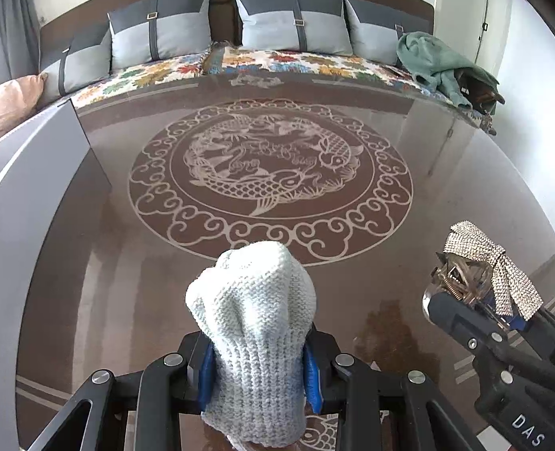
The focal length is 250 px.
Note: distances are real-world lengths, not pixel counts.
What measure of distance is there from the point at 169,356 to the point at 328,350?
0.194 ft

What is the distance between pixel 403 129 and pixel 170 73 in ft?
2.737

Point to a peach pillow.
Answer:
(2, 109)

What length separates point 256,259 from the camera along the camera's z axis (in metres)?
0.087

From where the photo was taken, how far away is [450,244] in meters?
0.130

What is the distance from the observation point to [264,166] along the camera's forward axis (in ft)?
0.905

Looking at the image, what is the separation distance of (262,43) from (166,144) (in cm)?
102.6

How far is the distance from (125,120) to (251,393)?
0.477 m

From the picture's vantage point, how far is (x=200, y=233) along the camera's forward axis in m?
0.214

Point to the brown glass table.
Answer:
[102,277]

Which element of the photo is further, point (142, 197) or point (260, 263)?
point (142, 197)

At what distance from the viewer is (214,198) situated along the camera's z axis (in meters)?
0.241

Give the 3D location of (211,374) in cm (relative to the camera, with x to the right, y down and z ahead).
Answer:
(-2.3, 5.4, 7.6)

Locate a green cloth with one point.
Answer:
(438, 65)

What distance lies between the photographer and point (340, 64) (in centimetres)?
89.3

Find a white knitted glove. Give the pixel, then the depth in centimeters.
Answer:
(256,333), 8.0 centimeters

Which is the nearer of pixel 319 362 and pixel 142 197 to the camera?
pixel 319 362

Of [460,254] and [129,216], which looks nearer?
[460,254]

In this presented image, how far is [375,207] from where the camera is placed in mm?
248

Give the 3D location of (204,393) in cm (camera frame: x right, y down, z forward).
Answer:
(-2.3, 5.4, 6.3)

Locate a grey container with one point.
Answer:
(10,221)

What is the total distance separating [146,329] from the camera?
15.6 cm
